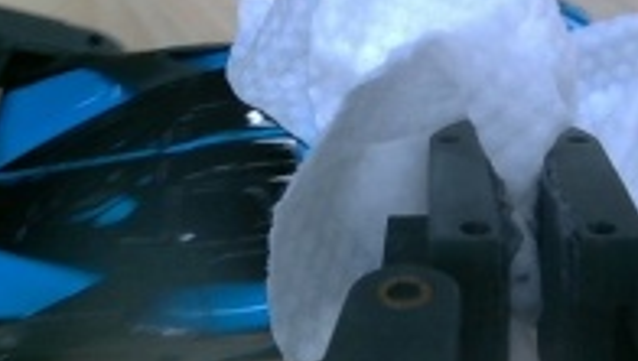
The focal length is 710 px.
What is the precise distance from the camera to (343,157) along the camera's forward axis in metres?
0.09

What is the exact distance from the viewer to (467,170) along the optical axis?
3.29 inches

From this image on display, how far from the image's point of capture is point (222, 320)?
5.14 inches

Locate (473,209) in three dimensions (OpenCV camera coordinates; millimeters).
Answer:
(17, 3, 76)

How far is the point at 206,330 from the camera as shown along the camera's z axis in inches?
5.17

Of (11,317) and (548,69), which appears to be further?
(11,317)

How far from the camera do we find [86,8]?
214mm

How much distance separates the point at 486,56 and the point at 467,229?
0.03 m

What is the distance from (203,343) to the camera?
13.4 centimetres

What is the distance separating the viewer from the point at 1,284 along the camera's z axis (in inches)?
5.77

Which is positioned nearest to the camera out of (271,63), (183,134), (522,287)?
(522,287)

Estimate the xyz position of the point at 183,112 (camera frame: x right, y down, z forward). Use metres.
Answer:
(-0.025, -0.013, 0.139)

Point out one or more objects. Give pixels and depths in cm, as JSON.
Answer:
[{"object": "crumpled white wipe", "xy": [441, 73], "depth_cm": 8.9}]

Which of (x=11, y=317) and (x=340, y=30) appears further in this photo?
(x=11, y=317)

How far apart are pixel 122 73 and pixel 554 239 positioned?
0.355 ft

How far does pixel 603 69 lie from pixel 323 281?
53 mm

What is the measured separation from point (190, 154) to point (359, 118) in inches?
1.93

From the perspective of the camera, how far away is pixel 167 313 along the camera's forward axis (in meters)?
0.13
